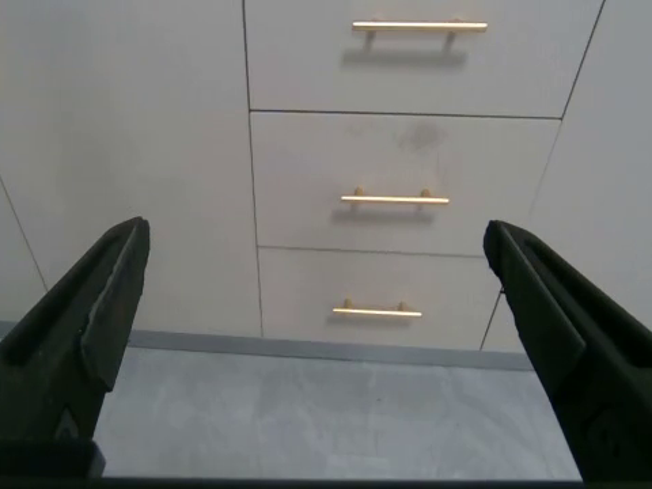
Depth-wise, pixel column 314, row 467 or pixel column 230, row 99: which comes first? Pixel column 230, row 99.
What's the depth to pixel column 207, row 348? 868 mm.
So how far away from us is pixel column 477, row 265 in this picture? 768 mm.
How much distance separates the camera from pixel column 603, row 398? 83 mm.
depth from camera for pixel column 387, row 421 765 mm.
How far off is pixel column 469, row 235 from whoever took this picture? 730 mm.
